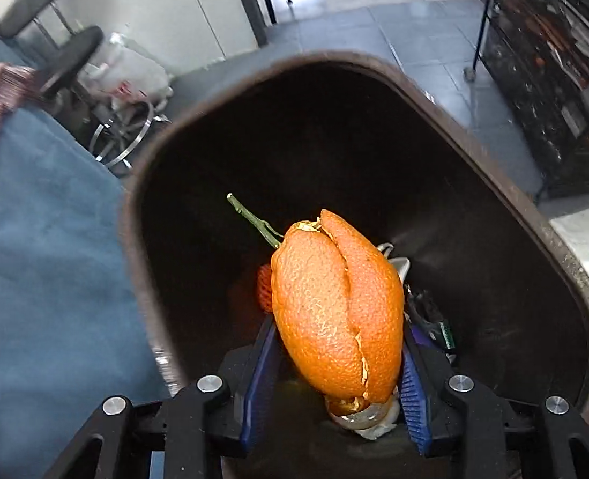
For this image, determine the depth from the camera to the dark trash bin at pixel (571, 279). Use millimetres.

118 mm.

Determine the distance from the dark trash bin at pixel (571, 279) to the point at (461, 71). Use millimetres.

963 mm.

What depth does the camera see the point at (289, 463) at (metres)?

0.179 m.

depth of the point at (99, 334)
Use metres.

0.226 m.

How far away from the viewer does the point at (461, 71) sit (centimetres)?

82.5 cm.

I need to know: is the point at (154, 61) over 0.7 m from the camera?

Yes.

